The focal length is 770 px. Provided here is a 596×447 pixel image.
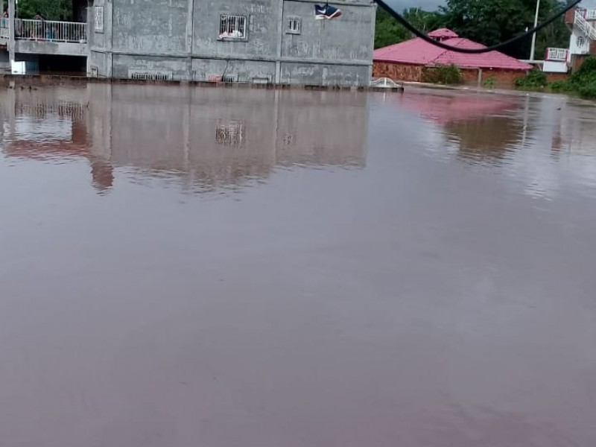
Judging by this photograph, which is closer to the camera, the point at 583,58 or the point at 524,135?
the point at 524,135

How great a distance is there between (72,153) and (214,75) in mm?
18064

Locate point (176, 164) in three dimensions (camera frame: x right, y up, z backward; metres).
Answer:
(-1.64, 0.80, -10.30)

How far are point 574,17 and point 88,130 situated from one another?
3495cm

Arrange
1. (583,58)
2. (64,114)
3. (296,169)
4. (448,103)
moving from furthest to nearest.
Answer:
1. (583,58)
2. (448,103)
3. (64,114)
4. (296,169)

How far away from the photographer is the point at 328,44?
96.7 feet

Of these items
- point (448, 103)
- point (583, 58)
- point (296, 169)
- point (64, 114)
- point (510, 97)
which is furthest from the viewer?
point (583, 58)

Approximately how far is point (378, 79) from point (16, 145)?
2261cm

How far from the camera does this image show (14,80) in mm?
23625

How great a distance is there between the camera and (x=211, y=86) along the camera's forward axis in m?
26.9

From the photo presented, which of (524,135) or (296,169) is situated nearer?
(296,169)

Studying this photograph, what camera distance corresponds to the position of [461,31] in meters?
51.3

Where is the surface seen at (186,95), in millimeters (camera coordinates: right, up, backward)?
(-3228, 3703, -22219)

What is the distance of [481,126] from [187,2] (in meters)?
13.5

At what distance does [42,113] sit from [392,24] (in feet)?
147

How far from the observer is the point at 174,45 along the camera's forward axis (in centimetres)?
2745

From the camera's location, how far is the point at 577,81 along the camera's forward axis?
39344 mm

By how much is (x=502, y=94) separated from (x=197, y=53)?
1360cm

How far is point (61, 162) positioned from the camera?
1006 cm

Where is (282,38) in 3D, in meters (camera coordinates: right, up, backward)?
(-0.57, 6.97, -28.86)

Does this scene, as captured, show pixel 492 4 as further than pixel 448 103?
Yes

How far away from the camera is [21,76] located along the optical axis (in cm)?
2411

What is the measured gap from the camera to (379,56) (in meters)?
45.3
